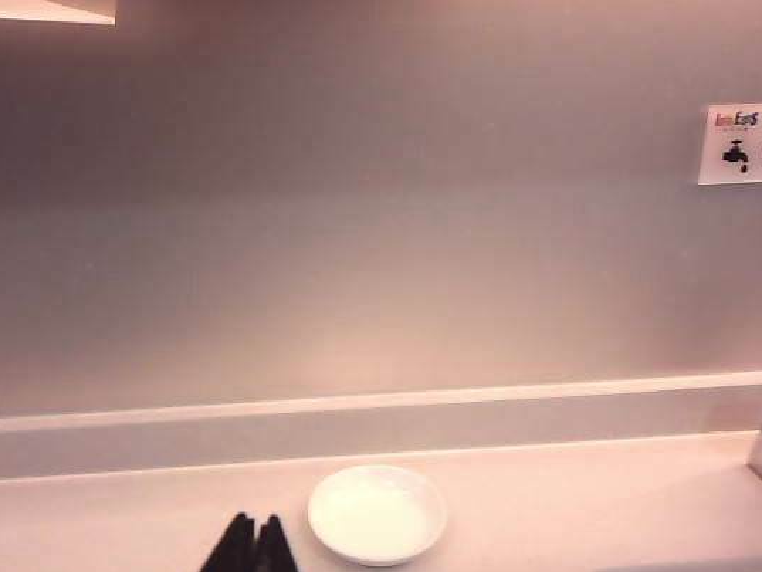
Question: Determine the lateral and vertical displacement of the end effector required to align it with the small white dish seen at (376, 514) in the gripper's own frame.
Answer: 1.8 in to the right; 12.8 in down

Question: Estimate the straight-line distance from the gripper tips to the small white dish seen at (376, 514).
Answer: roughly 16.8 in

